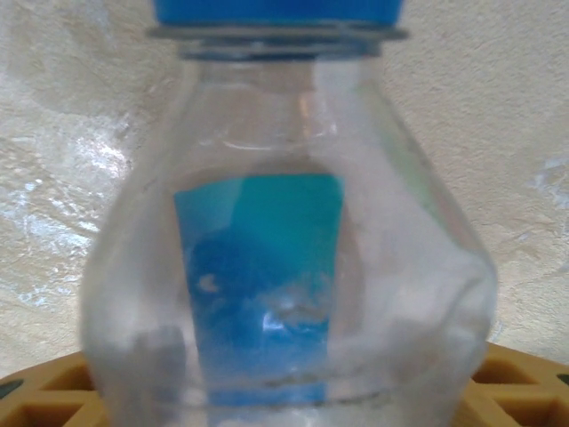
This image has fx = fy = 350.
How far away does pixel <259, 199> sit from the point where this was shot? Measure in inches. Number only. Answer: 3
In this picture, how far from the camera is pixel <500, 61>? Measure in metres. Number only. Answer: 0.07
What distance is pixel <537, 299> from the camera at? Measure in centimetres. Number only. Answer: 11
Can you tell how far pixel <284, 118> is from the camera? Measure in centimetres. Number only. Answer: 8
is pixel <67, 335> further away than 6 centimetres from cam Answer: Yes
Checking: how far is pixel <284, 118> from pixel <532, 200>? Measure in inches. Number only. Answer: 3
